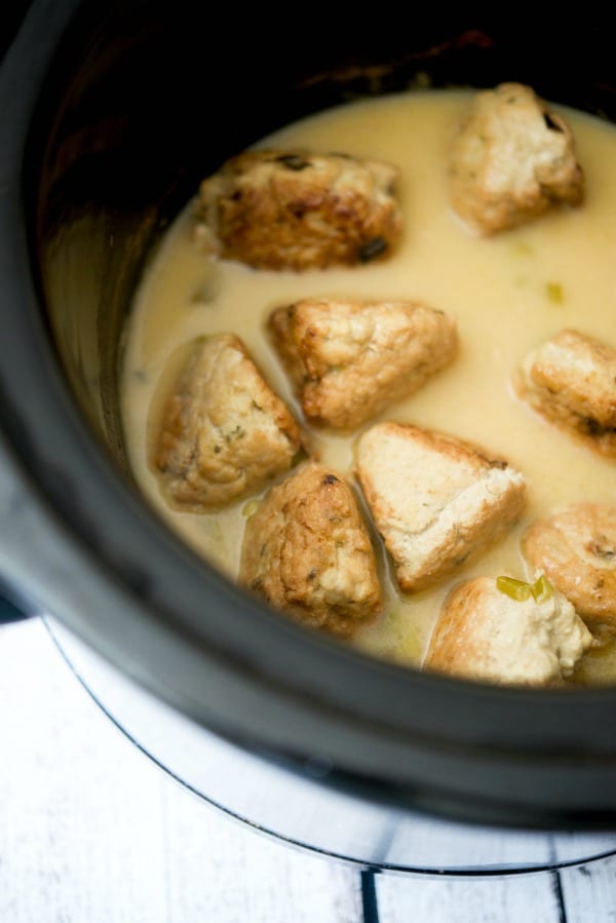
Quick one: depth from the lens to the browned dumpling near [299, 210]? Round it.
Depth: 51 centimeters.
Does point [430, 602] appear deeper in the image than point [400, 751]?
yes
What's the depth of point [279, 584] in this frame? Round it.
Depth: 45 centimeters.
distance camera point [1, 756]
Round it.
About 51 centimeters from the camera.
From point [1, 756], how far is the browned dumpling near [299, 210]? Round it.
My estimate is 19 centimeters.
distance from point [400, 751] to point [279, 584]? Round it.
About 11 centimeters apart.
